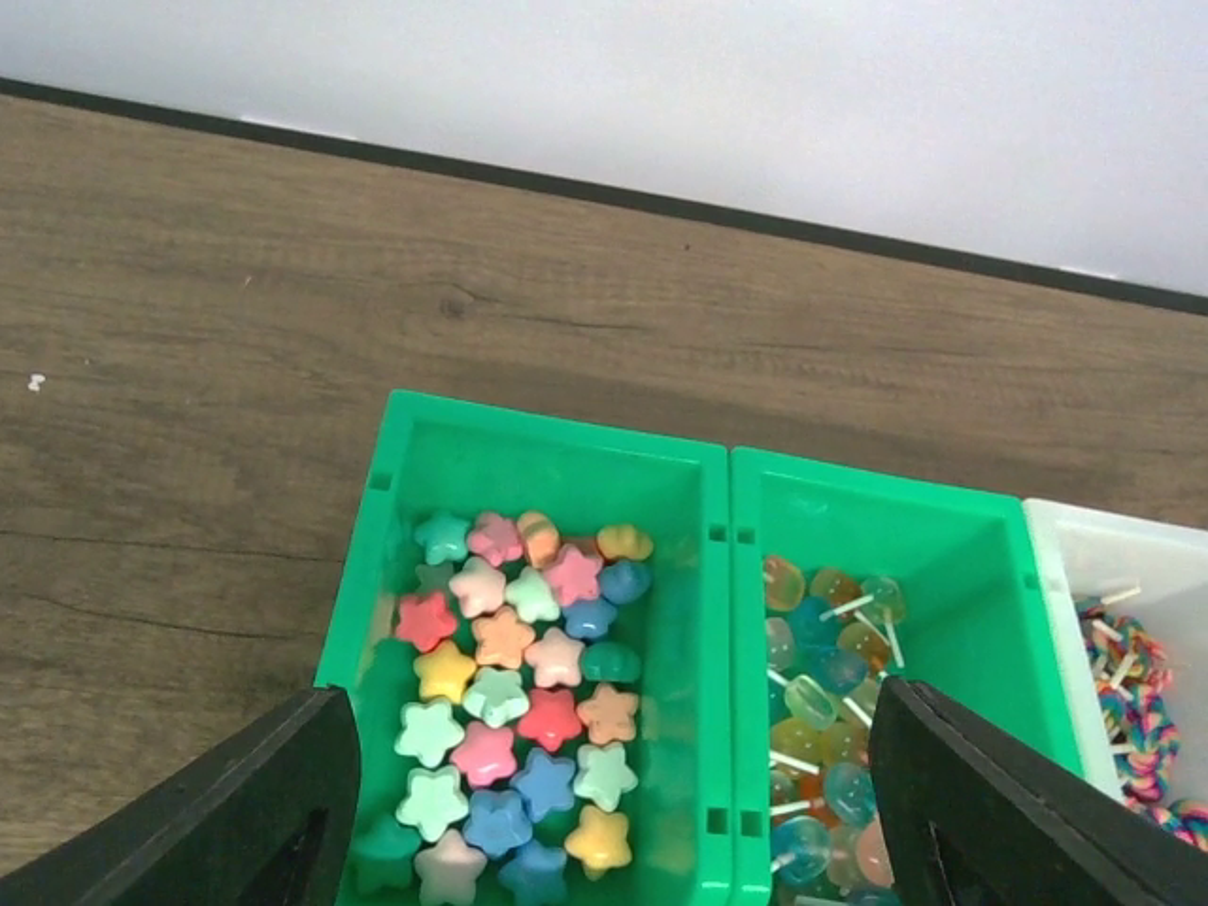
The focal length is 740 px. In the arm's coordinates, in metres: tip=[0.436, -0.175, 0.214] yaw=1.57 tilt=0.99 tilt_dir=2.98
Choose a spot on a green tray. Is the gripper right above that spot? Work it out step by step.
Green tray: at (459, 457)
Going straight down, the gripper lands at: (492, 829)
Gap right in the image ≈ -0.024 m
Gap up in the image ≈ 0.118 m
Image right, in the arm's axes = (cos(yaw), sin(yaw)) = (cos(1.57), sin(1.57)) = (0.001, 1.000)
Image up, in the arm's axes = (-sin(yaw), cos(yaw)) = (-1.000, 0.001)
Move = gap right × image right + gap up × image up = -0.024 × (0.001, 1.000) + 0.118 × (-1.000, 0.001) = (-0.118, -0.024) m
Goal = tip + move = (0.436, -0.175) + (-0.118, -0.024) = (0.318, -0.199) m
Distance to move = √((-0.118)² + (-0.024)²) = 0.120 m
Lined up (within 0.02 m)? 0.120 ≥ 0.02, so no
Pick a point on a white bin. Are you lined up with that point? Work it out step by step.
White bin: at (1091, 552)
Going straight down, the gripper lands at: (492, 829)
Gap right in the image ≈ 0.232 m
Gap up in the image ≈ 0.099 m
Image right, in the arm's axes = (cos(yaw), sin(yaw)) = (cos(1.57), sin(1.57)) = (0.001, 1.000)
Image up, in the arm's axes = (-sin(yaw), cos(yaw)) = (-1.000, 0.001)
Move = gap right × image right + gap up × image up = 0.232 × (0.001, 1.000) + 0.099 × (-1.000, 0.001) = (-0.099, 0.232) m
Goal = tip + move = (0.436, -0.175) + (-0.099, 0.232) = (0.337, 0.057) m
Distance to move = √((-0.099)² + 0.232²) = 0.252 m
Lined up (within 0.02 m)? 0.252 ≥ 0.02, so no
